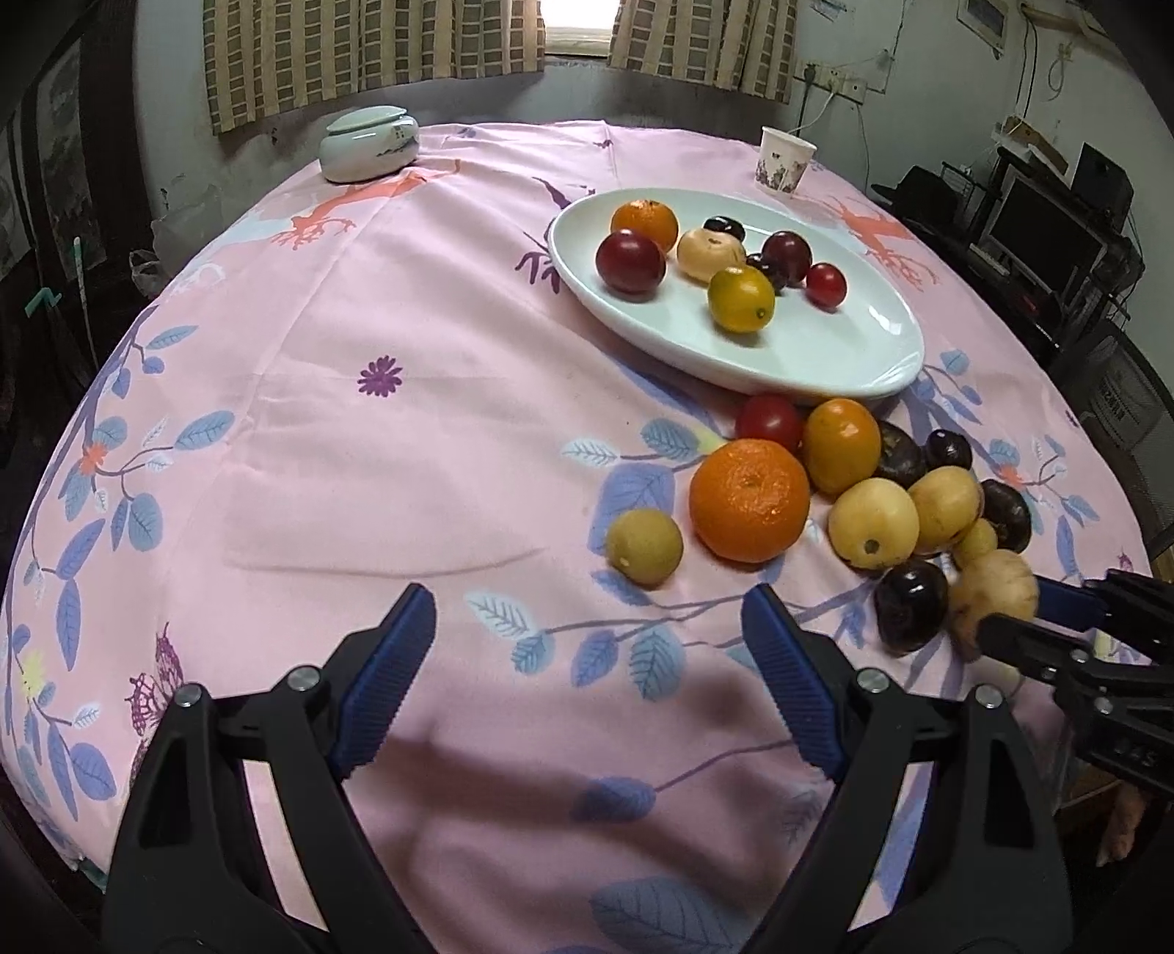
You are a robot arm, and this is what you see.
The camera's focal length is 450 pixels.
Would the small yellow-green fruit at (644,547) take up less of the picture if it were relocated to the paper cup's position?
yes

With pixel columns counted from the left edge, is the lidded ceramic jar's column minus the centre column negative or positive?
negative

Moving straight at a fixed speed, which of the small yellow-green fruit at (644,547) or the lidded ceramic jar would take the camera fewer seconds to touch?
the small yellow-green fruit

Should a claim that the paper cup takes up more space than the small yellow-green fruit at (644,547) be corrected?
no

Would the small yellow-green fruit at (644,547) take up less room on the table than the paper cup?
yes

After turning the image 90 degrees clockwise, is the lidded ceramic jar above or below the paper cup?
above

